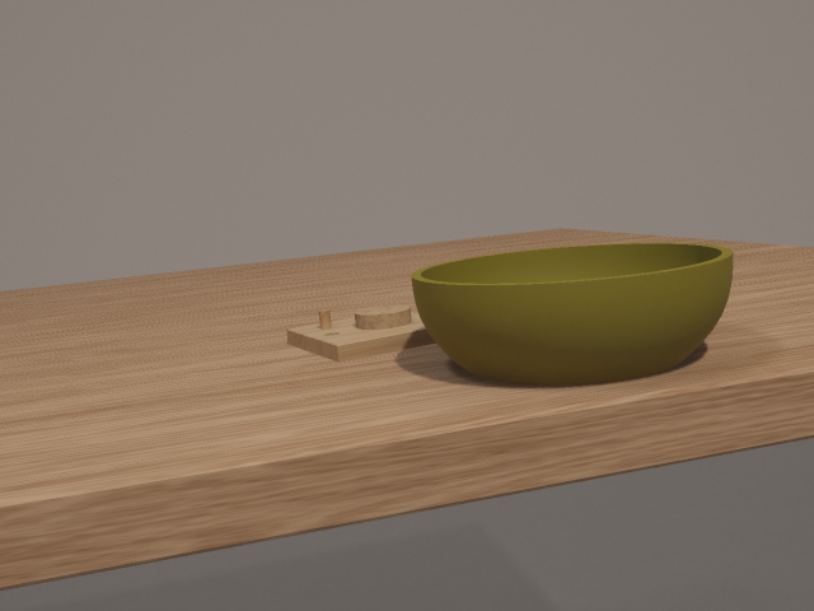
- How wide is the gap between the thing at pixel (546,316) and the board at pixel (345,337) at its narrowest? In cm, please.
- 2.2 centimeters.
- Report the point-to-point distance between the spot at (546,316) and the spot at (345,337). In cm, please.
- 15.1 centimeters.
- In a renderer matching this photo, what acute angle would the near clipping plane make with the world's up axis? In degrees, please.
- 8 deg.
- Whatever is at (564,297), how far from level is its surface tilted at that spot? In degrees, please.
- 87 deg.
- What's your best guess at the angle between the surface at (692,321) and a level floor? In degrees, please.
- 68 deg.
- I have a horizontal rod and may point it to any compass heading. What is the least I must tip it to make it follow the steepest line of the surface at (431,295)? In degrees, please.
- 87 deg.
